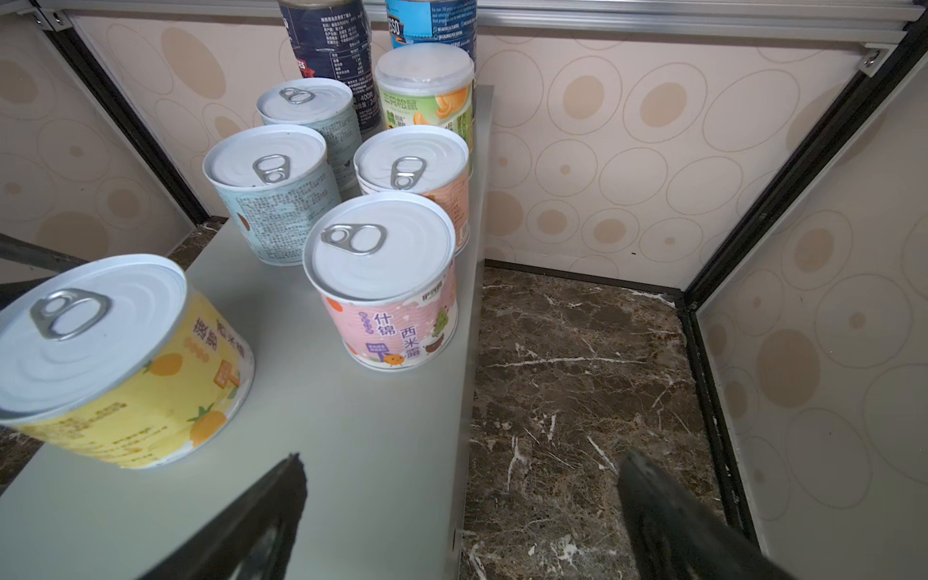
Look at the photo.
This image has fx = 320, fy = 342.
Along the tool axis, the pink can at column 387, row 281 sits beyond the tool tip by 7.2 centimeters.
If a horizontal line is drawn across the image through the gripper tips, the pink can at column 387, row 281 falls above it.
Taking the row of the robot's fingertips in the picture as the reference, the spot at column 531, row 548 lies below it.
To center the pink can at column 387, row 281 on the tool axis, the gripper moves 3.3 centimeters left and 2.4 centimeters up.
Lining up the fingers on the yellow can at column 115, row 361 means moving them 13.1 centimeters left and 1.0 centimeters up.
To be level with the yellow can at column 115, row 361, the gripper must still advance 3.7 centimeters.
